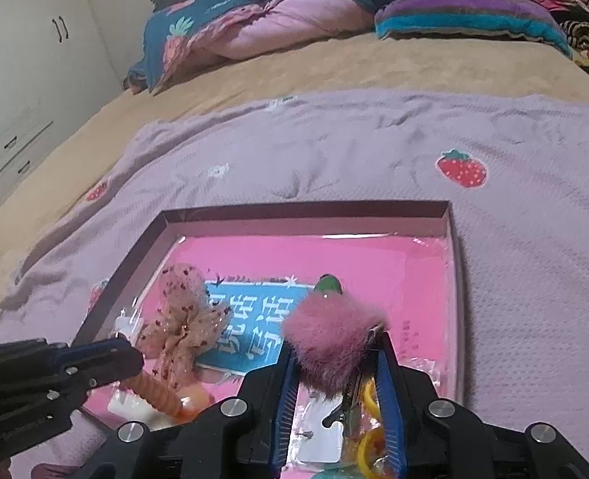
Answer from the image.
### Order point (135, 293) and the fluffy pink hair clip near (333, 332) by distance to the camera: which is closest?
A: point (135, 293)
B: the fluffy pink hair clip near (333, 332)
B: the fluffy pink hair clip near (333, 332)

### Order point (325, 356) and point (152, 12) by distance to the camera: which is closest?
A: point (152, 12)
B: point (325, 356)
B: point (325, 356)

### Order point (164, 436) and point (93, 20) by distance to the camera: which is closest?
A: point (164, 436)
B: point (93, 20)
A: point (164, 436)

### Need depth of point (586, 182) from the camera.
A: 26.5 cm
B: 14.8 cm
A: 26.5 cm

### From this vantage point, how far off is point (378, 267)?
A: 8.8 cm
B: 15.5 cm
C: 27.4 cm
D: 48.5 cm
C: 27.4 cm

